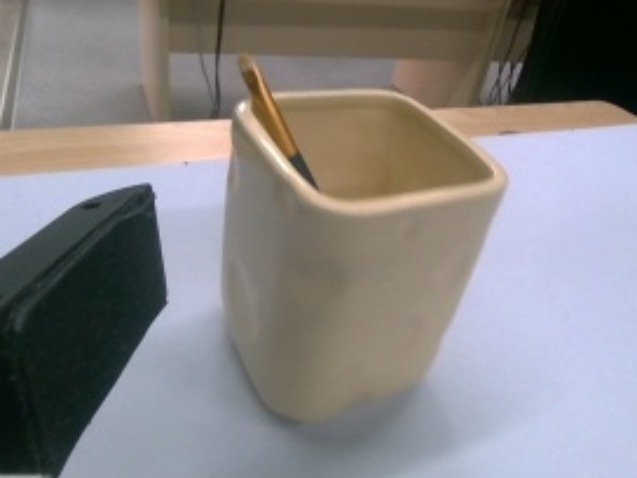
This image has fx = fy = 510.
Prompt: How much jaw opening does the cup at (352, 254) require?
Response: about 101 mm

